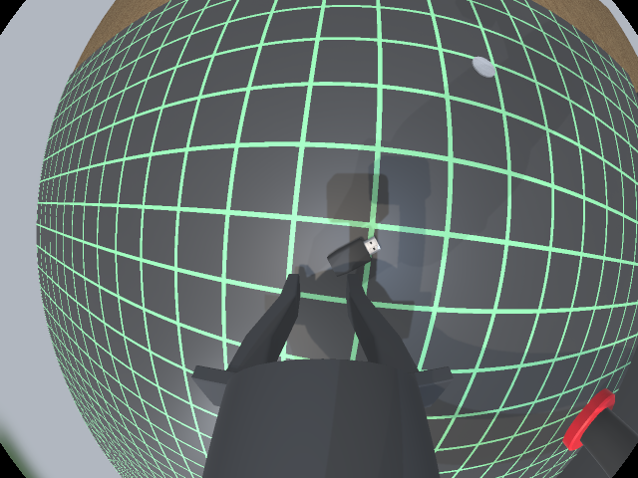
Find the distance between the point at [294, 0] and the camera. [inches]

5.0

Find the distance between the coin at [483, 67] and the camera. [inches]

4.2

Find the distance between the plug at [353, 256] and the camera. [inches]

4.8

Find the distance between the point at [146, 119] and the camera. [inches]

6.1

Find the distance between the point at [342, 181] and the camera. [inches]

5.1

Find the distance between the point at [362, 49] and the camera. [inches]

4.8

